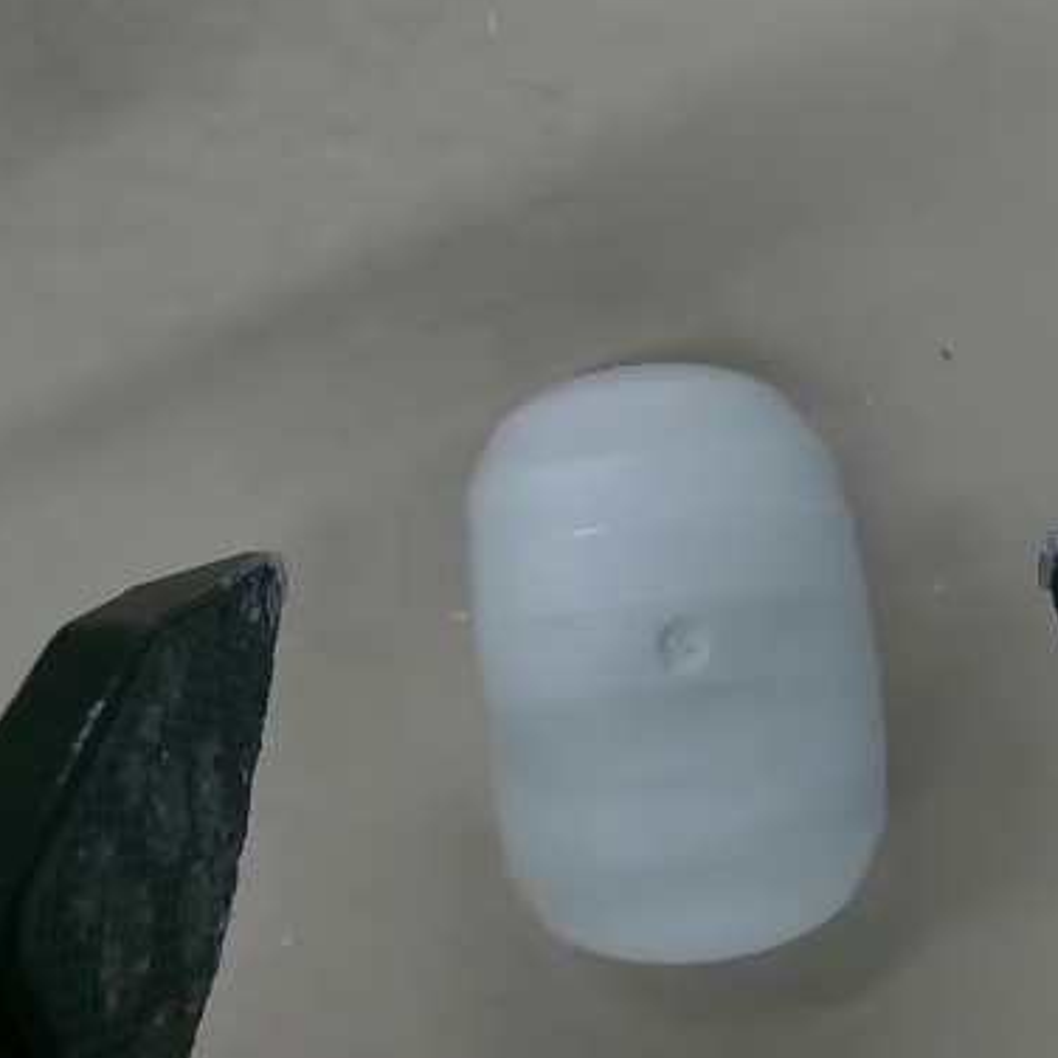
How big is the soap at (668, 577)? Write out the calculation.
Actual span ≈ 6.1 cm
Edge pixels: (645, 367), (711, 960)
Span in pixels = √((711 − 645)² + (960 − 367)²) = 597 px
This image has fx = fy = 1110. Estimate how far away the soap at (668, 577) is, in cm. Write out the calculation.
Distance from the camera = focal length × actual span / span in pixels = 1110 × 6.1 / 597 = 11.3 cm
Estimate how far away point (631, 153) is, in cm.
13.6
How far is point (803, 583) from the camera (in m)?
0.115
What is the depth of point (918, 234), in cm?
13.3
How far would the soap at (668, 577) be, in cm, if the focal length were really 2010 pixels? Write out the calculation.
Distance from the camera = focal length × actual span / span in pixels = 2010 × 6.1 / 597 = 20.5 cm
